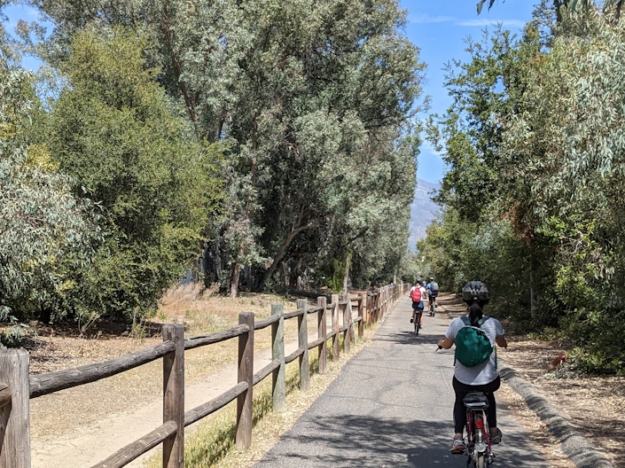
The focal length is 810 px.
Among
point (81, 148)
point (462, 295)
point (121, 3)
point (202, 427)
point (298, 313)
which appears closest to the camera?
point (462, 295)

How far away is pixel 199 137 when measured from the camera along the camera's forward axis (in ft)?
99.7

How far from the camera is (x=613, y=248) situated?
15.5 meters

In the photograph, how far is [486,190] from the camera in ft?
77.6

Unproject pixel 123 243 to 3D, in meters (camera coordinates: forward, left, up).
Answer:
(18.65, 4.40, -0.22)

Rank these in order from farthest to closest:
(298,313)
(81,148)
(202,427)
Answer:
(81,148) → (298,313) → (202,427)

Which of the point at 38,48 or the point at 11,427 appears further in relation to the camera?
the point at 38,48

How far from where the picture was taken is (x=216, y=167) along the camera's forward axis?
25.7m

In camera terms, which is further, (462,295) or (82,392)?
(82,392)

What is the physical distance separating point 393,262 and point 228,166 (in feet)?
158

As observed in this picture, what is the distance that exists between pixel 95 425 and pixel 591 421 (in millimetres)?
6190

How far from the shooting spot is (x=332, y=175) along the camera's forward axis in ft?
107

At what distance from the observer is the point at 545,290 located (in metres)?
24.0

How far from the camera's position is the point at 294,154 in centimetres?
3387

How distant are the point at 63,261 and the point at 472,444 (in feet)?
34.5

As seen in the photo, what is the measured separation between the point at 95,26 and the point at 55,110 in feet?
35.4

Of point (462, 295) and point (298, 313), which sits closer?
point (462, 295)

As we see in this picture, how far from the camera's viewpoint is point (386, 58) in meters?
34.7

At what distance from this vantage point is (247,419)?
317 inches

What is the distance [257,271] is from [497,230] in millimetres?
17829

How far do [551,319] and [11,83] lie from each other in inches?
717

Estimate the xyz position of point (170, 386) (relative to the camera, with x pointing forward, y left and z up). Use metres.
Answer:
(5.82, 1.03, -1.11)

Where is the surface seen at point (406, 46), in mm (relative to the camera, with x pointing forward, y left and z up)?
(35024, -3944, 7952)
